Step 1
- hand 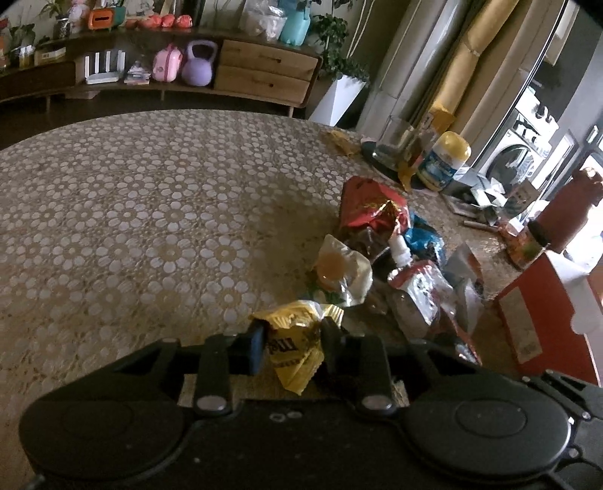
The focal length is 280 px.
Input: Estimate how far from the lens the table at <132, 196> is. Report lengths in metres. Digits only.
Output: 0.246
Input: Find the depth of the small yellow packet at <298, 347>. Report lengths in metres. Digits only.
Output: 0.138
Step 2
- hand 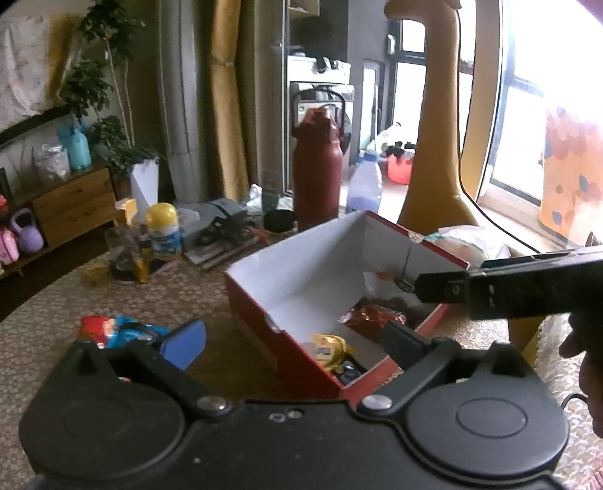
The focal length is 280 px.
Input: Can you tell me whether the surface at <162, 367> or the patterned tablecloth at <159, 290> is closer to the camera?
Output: surface at <162, 367>
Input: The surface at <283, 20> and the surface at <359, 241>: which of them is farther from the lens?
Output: surface at <283, 20>
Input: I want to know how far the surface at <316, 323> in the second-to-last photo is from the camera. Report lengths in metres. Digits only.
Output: 0.139
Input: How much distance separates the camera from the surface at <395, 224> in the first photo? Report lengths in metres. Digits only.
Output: 0.262
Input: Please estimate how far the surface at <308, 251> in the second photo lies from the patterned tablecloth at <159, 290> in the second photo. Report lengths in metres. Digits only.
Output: 0.273
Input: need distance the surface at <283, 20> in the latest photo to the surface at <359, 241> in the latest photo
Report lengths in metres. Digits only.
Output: 1.351
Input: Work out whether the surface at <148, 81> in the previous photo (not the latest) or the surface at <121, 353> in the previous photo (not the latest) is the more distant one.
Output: surface at <148, 81> in the previous photo (not the latest)
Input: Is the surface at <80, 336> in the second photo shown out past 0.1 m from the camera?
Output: yes
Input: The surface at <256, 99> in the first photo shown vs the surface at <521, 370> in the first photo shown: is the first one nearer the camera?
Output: no
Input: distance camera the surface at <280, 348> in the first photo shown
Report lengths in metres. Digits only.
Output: 0.138
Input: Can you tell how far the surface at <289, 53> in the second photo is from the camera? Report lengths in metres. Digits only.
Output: 1.217
